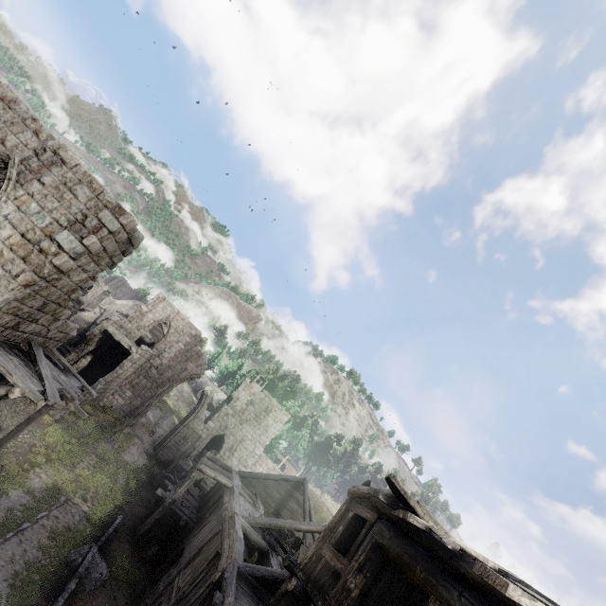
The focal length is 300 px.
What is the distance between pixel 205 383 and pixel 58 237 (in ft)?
239

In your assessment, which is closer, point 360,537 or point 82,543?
point 360,537

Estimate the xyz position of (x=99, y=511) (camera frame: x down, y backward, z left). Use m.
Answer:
(11.61, -16.84, 11.29)

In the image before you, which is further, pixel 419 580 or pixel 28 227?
pixel 28 227

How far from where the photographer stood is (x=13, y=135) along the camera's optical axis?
8.41m

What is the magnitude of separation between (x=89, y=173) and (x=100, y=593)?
17.1 meters

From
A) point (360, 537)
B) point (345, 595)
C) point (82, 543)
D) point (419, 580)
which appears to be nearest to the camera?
point (419, 580)

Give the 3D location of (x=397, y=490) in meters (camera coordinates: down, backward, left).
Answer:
(3.91, -6.33, -1.97)

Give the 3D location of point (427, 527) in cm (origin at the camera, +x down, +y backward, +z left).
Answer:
(401, -541, -222)

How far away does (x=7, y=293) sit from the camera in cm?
758

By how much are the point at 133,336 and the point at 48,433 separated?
40.7 ft

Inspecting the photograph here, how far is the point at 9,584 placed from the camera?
10.5 meters

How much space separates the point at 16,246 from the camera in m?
7.88

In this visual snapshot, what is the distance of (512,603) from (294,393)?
75265 mm

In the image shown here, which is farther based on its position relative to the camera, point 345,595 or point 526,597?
point 345,595

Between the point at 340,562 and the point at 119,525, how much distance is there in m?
16.4

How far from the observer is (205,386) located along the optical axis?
227ft

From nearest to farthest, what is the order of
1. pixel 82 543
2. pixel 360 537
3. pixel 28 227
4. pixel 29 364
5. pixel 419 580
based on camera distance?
pixel 419 580 → pixel 360 537 → pixel 28 227 → pixel 29 364 → pixel 82 543

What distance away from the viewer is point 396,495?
6.52 metres

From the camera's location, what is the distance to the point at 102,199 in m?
8.84

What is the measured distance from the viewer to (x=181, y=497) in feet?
66.2

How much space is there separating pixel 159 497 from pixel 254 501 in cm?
719

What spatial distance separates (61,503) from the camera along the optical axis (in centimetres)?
1516
